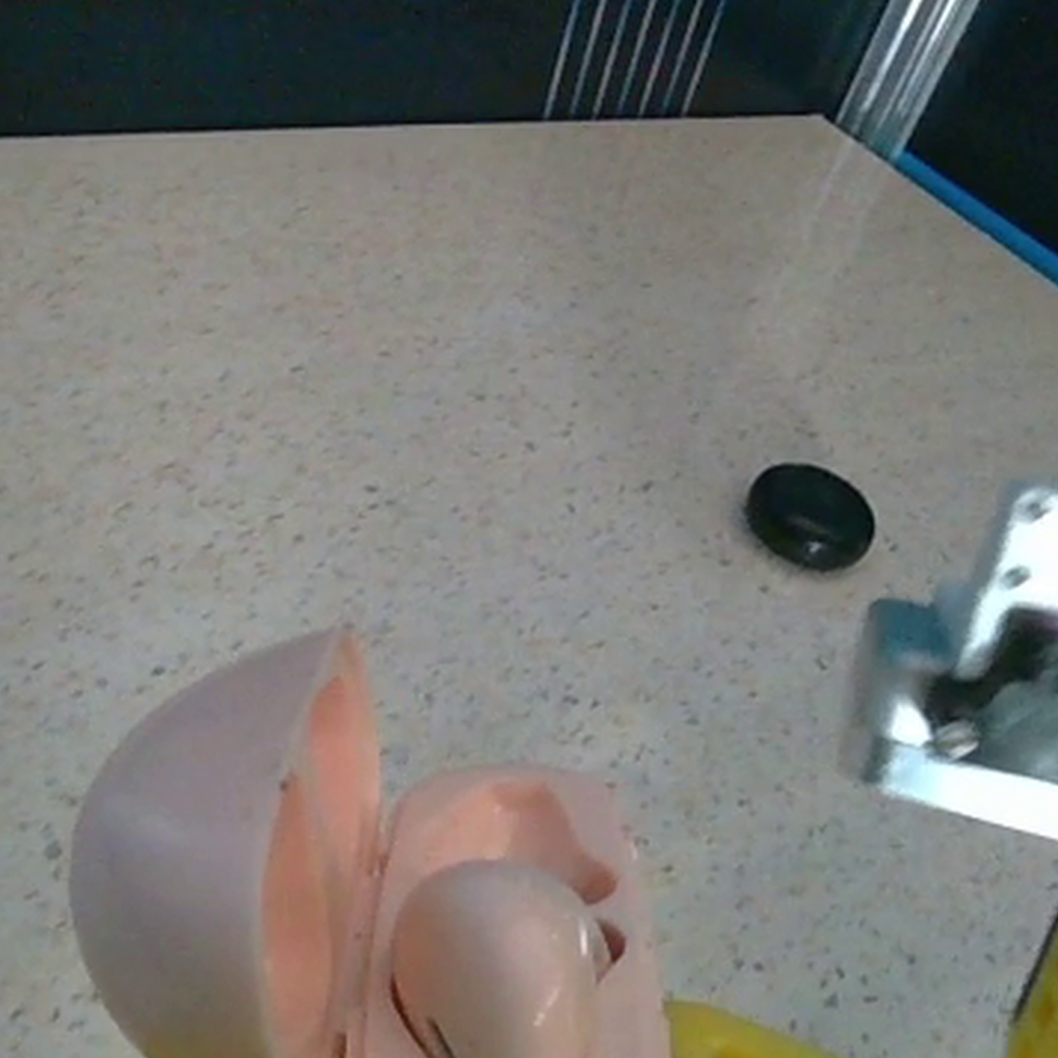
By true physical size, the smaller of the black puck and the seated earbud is the seated earbud.
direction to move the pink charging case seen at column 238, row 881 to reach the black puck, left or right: right
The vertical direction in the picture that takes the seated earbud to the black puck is up.
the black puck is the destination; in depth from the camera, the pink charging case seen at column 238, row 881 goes farther
